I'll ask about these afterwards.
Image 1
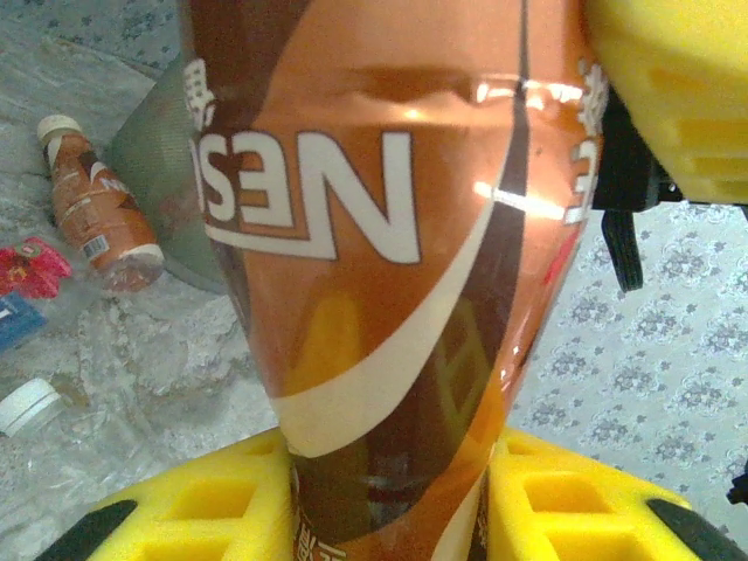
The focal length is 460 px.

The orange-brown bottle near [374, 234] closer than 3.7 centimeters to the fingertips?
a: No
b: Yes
a
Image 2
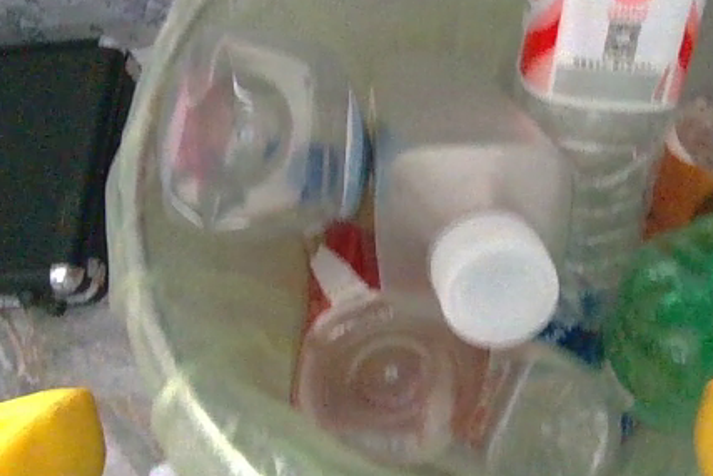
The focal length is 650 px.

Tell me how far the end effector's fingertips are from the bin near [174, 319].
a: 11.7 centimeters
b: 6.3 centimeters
a
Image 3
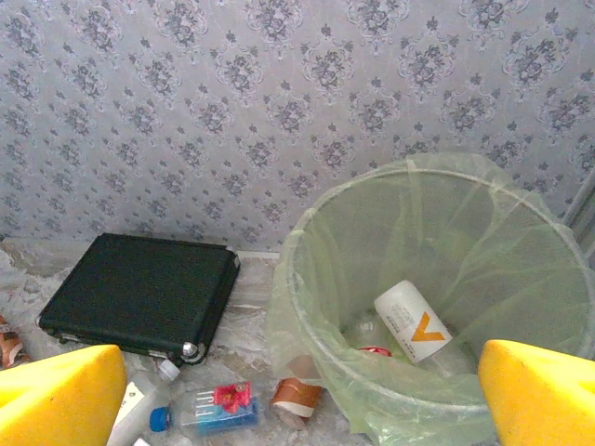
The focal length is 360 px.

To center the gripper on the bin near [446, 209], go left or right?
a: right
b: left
a
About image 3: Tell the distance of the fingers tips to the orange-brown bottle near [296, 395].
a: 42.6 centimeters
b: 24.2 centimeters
a
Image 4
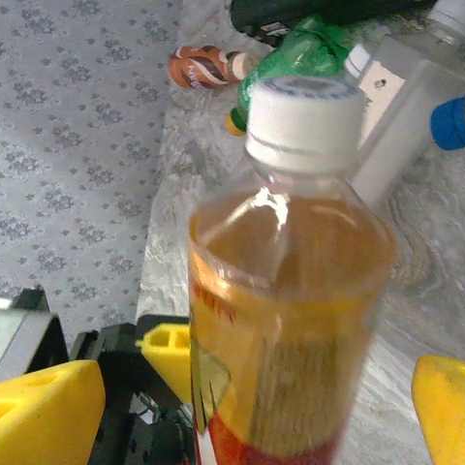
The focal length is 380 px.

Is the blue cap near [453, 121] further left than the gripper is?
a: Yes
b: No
b
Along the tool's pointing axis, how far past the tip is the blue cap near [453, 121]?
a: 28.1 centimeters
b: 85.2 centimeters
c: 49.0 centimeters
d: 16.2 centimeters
d
